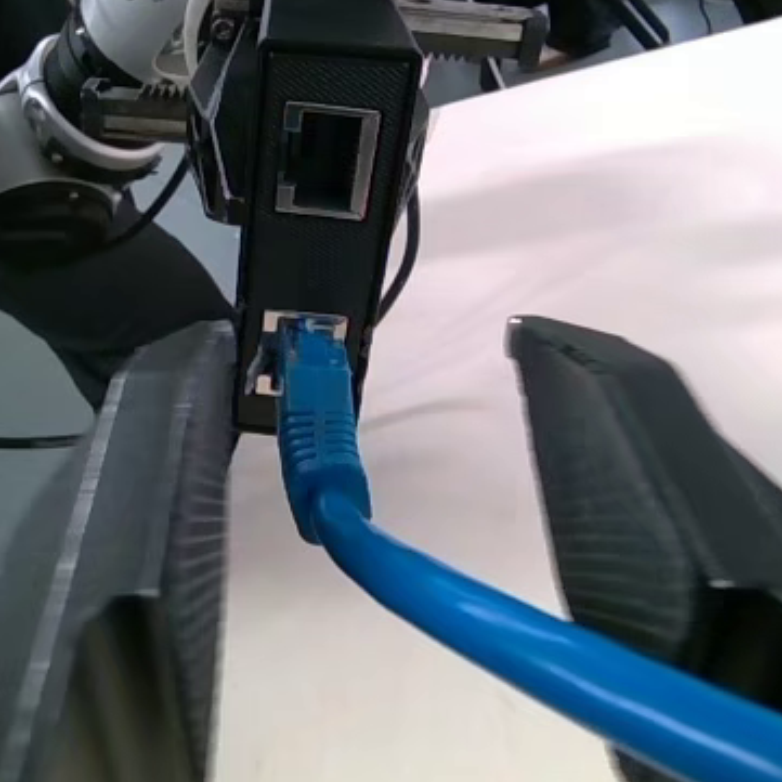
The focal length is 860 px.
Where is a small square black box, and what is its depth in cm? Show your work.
Location: (319, 178)
Endpoints: (251, 177), (406, 189)
Span in pixels = √((406 - 251)² + (189 - 177)²) = 155 px
True span ≈ 2.3 cm
Depth = focal length · true span / span in pixels = 860 · 2.3 / 155 = 12.8 cm
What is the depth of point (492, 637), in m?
0.062
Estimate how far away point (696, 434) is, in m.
0.072
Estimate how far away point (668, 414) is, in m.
0.073
